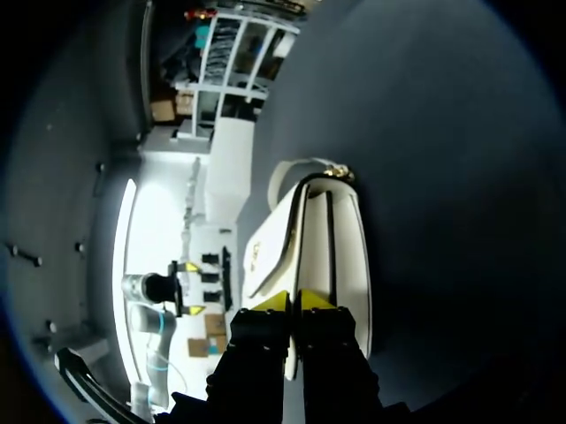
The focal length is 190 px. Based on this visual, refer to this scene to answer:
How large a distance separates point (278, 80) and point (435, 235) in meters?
0.543

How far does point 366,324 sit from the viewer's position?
4.18 inches

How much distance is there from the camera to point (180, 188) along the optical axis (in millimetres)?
2848

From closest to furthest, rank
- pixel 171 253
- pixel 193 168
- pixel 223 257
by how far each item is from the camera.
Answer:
pixel 223 257 < pixel 193 168 < pixel 171 253

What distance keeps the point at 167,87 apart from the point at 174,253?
9.597 ft

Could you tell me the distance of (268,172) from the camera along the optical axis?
0.396 metres

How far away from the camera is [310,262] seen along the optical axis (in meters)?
0.124

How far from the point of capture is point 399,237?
0.346 ft

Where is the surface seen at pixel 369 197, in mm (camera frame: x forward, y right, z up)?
(133, 58, 16)

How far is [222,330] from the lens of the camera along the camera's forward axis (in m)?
2.116

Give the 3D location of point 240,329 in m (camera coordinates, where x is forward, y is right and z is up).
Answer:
(0.070, -0.023, -0.049)

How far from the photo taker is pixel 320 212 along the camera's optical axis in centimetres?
13.8

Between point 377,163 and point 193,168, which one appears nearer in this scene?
point 377,163

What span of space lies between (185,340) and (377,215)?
2.981m

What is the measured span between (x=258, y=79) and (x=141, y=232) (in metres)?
3.183

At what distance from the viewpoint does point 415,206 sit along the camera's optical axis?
0.095 meters

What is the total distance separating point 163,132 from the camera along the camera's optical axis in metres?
2.857

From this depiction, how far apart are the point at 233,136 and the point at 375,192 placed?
0.596 metres

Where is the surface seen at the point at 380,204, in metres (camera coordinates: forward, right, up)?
(0.122, 0.062, 0.010)

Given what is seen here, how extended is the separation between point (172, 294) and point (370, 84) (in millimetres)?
534

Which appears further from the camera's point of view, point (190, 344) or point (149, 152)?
point (149, 152)

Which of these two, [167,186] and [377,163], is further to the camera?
[167,186]

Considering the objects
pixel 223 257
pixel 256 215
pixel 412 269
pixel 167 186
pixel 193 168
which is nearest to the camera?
pixel 412 269
